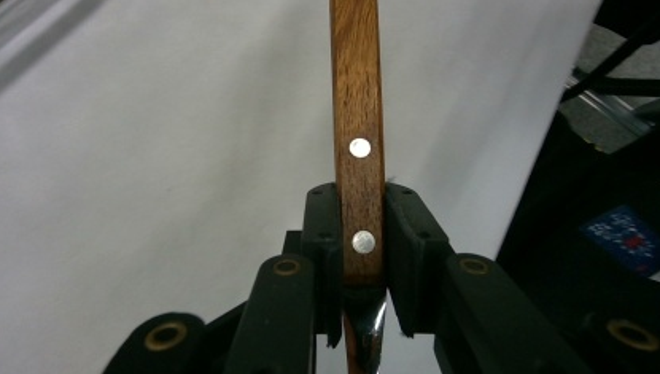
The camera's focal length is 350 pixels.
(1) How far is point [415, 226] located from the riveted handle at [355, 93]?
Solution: Around 38 mm.
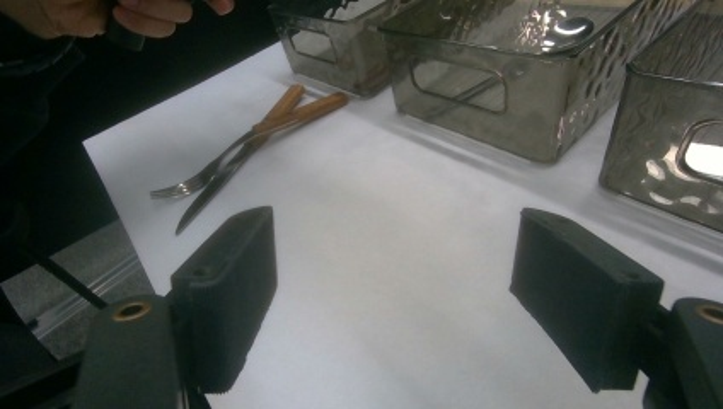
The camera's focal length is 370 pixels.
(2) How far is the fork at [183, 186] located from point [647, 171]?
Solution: Around 337 mm.
